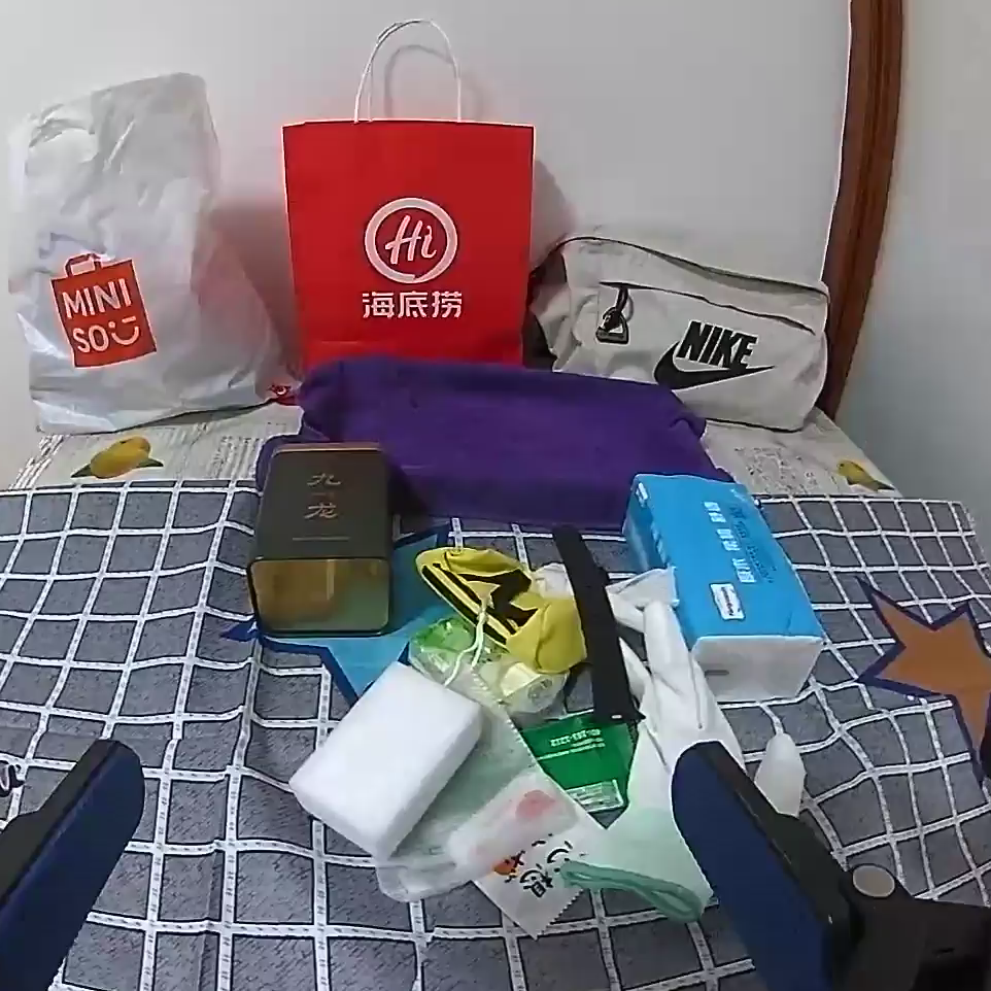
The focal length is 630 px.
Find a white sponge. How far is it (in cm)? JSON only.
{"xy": [377, 773], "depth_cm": 26.2}
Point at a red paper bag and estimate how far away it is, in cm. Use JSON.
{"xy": [406, 214], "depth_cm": 51.6}
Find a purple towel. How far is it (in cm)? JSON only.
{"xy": [480, 442], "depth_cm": 54.0}
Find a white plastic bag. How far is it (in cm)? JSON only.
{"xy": [142, 321], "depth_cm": 47.7}
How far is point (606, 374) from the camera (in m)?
0.60
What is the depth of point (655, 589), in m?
0.34
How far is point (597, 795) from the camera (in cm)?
28.9
